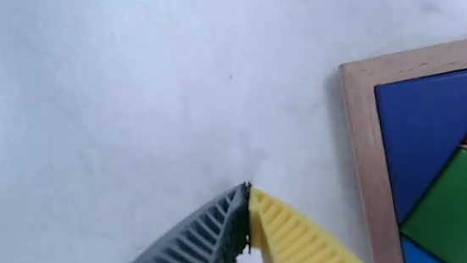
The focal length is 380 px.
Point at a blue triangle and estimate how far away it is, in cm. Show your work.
Pixel: (430, 113)
Opposite edges: (383, 85), (459, 143)
Size in pixels = sqrt((459 - 383)^2 + (143 - 85)^2) = 96 px
Real size ≈ 3.3 cm
Distance from the camera = focal length * real size / size in pixels = 380 * 3.3 / 96 = 13.1 cm
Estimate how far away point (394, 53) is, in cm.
13.1
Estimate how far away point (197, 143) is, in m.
0.145
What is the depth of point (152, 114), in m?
0.146
